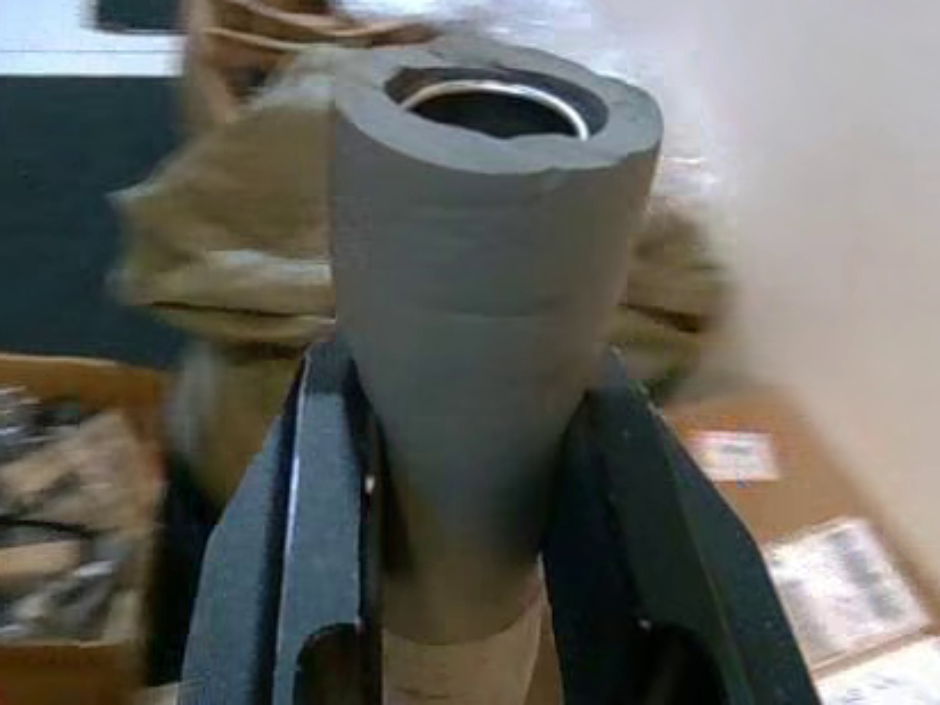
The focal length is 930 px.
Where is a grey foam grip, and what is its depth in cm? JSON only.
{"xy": [480, 245], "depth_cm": 6.8}
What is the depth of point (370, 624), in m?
0.067
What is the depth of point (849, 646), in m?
0.741
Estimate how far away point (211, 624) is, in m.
0.069
